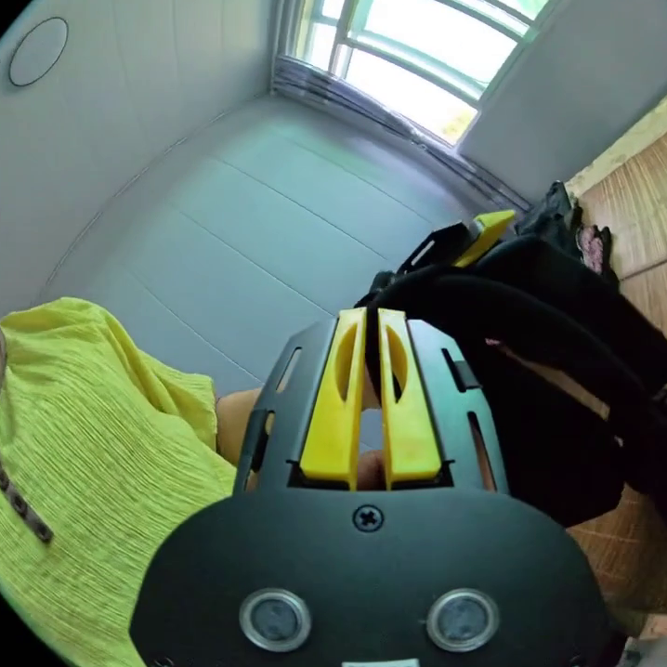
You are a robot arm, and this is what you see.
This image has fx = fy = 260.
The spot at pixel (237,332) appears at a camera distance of 1.5 m.
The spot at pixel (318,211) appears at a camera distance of 1.8 m.
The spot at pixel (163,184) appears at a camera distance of 1.6 m.
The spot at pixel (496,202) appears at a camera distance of 1.8 m.
